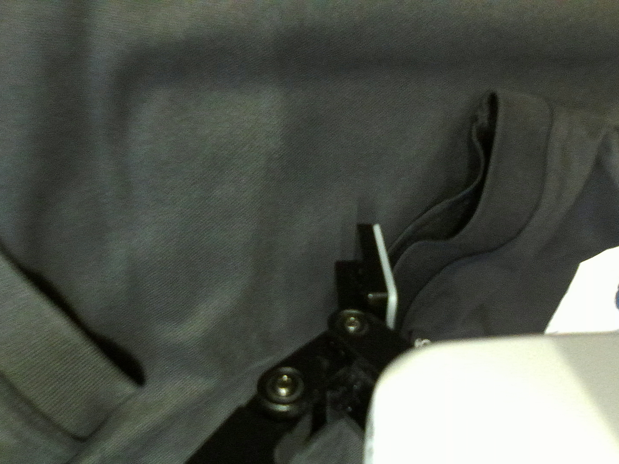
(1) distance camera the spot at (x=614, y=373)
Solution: Approximately 6.9 cm.
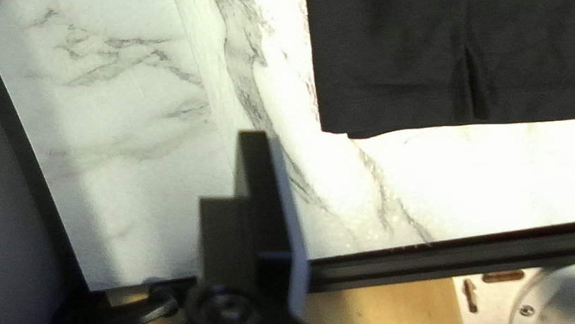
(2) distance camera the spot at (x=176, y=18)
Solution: Approximately 53.8 cm.
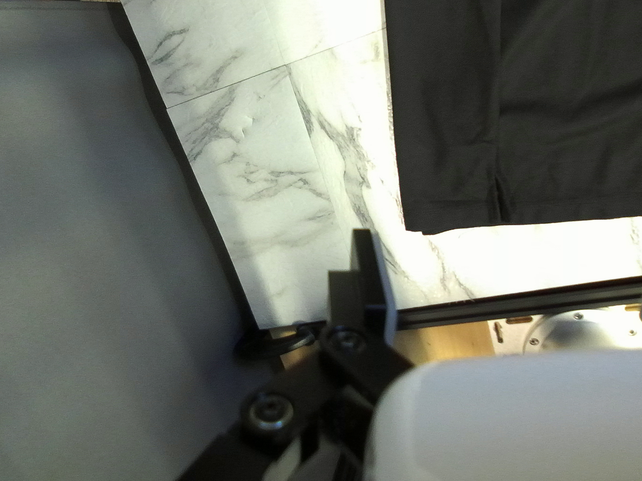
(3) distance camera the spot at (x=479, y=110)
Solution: Approximately 47.3 cm.
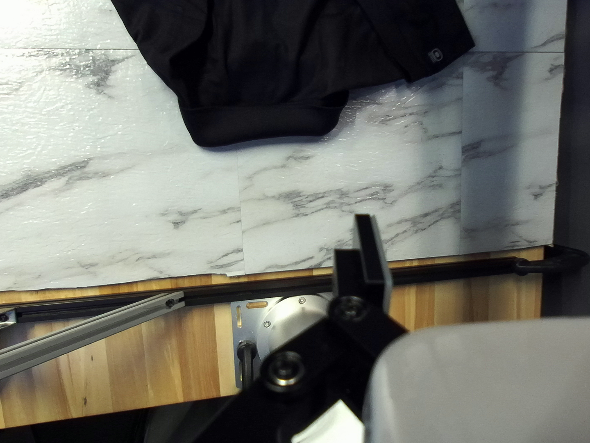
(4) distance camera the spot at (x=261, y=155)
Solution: Approximately 54.3 cm.
